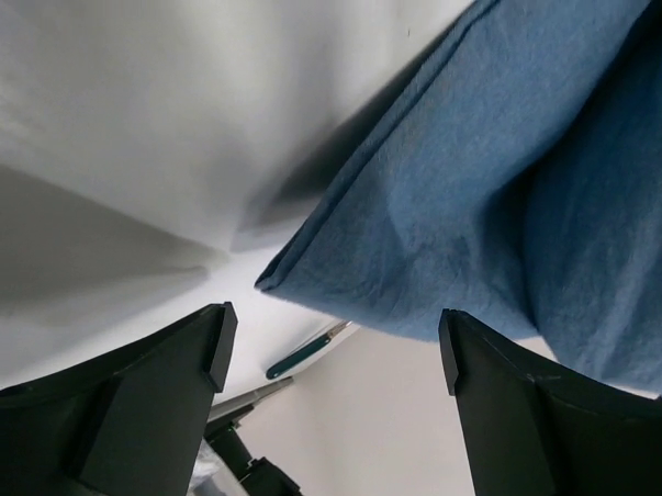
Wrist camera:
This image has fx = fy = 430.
Relative to where the hand is now, is the cloth at (x=613, y=227) left or right? Reply in plain English.
The lateral correction needed for the cloth at (x=613, y=227) is to the right.

By how much should the gripper move forward to bring its tips level with the cloth at (x=613, y=227)? Reply in plain English.
The gripper's remaining advance to be level with the cloth at (x=613, y=227) is 4.3 cm.

